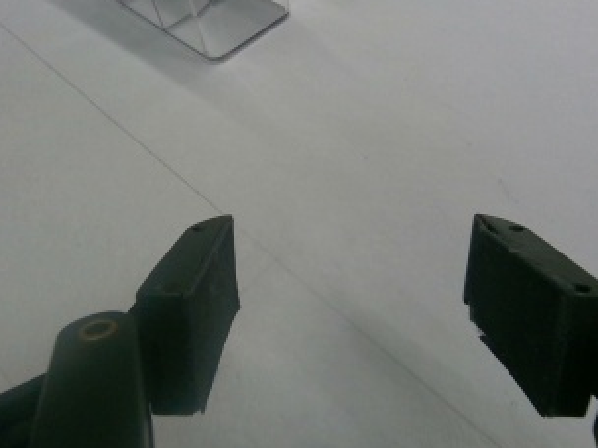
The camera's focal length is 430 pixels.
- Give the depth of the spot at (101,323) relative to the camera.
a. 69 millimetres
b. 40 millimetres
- a
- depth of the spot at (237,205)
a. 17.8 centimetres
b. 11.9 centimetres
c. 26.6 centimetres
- a
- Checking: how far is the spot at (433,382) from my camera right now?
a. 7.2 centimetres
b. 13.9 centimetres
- b
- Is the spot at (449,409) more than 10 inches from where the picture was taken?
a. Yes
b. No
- b
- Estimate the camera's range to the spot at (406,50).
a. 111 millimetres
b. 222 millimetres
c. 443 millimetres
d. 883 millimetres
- b
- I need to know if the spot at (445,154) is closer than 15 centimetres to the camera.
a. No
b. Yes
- a
